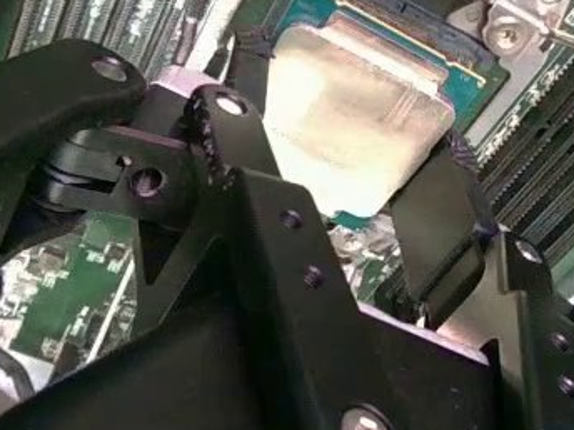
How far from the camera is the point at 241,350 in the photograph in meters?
0.075

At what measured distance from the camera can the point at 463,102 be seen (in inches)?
5.66

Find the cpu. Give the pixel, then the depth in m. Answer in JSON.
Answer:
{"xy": [356, 107], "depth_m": 0.140}

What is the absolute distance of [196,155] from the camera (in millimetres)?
104

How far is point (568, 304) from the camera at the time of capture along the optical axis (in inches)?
4.64

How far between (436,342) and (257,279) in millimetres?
31

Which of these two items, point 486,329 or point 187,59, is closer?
point 486,329

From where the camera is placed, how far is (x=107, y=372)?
0.066m

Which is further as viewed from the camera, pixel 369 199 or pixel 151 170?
pixel 369 199

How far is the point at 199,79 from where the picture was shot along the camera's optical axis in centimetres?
12.4

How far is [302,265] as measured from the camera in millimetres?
80

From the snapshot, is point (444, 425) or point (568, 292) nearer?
point (444, 425)

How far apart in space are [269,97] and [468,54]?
4.8 centimetres

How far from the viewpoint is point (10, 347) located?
23.4cm

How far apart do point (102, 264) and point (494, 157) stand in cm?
12.0

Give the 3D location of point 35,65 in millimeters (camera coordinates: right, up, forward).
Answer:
(-36, 21, 94)

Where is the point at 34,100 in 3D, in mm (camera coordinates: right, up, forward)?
(-34, 15, 88)

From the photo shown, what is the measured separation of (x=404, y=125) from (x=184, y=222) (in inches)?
2.28
